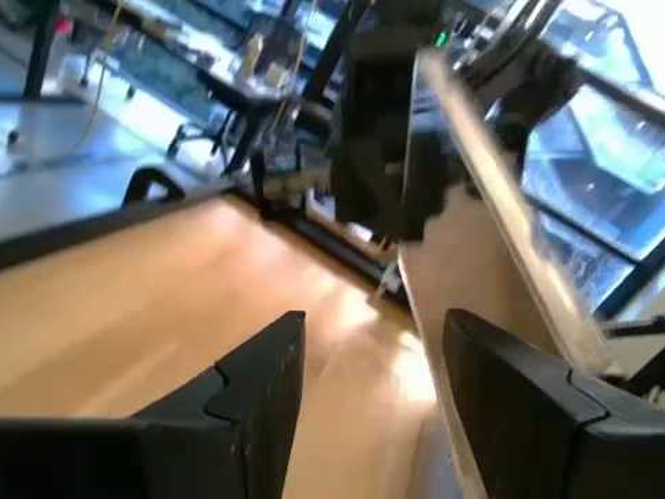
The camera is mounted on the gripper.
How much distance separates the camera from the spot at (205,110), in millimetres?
3504
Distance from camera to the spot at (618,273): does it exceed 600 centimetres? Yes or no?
no
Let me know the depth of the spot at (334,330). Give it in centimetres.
59.0
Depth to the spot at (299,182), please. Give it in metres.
0.306
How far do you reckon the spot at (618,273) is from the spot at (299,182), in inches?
145.9
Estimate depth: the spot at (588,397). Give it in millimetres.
64
